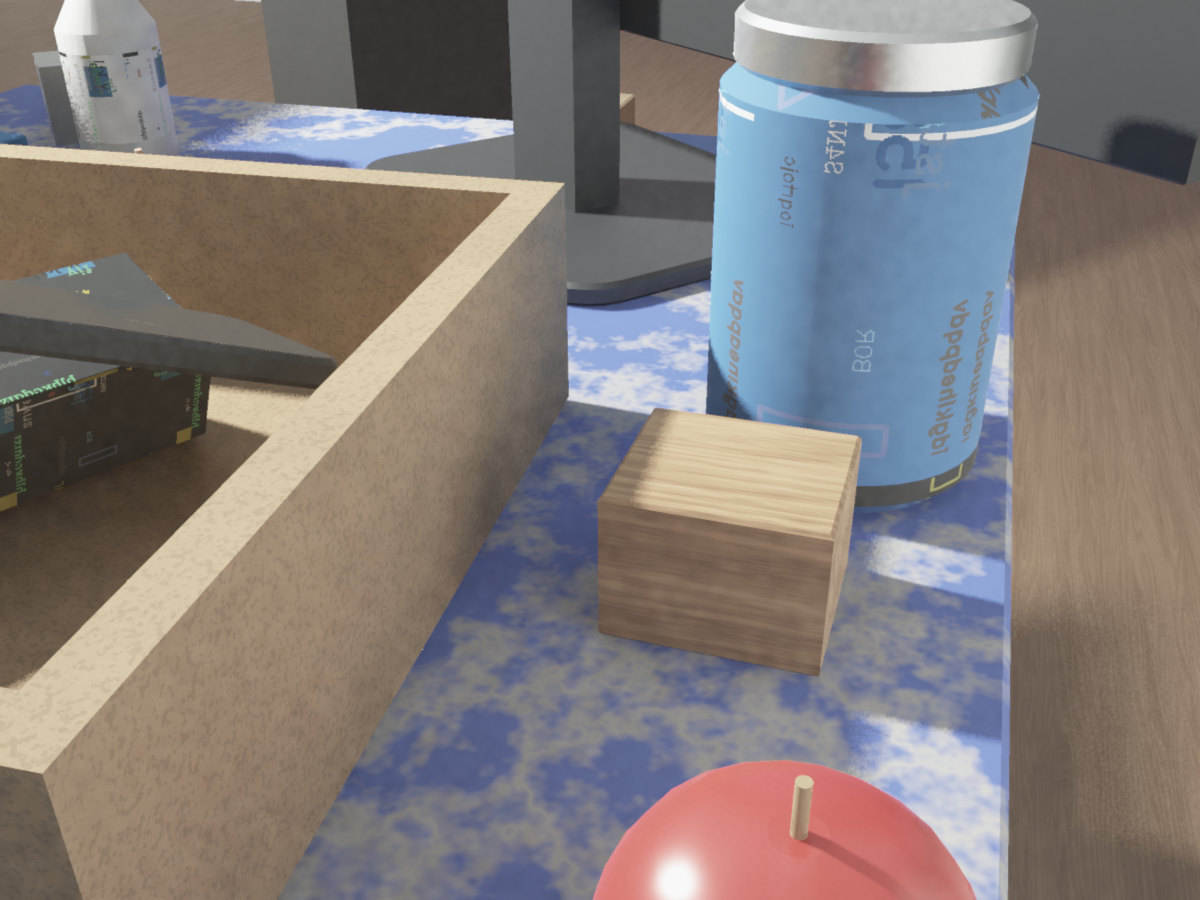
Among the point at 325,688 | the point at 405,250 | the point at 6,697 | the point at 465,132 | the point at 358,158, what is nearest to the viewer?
the point at 6,697

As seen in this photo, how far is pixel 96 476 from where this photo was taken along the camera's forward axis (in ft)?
1.185

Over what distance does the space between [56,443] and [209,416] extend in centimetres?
6.6

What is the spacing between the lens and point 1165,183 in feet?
9.441

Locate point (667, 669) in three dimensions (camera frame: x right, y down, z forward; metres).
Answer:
(0.016, 0.053, 0.289)

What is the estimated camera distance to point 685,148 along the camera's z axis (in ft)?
2.122

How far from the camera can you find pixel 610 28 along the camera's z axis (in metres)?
0.524

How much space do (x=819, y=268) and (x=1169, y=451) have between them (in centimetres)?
164.7

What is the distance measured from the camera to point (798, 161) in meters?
0.300

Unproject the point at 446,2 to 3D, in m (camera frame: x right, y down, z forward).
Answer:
(-0.196, -0.572, 1.527)

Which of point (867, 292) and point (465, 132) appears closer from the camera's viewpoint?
point (867, 292)

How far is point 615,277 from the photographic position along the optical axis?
484mm

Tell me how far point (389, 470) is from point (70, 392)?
119mm

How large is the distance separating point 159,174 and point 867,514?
0.252 meters

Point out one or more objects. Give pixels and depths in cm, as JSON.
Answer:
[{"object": "jar", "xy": [869, 225], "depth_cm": 30.0}]

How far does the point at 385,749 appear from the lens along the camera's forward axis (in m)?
0.266

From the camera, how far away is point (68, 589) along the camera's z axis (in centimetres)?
31.2

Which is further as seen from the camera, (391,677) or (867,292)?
(867,292)
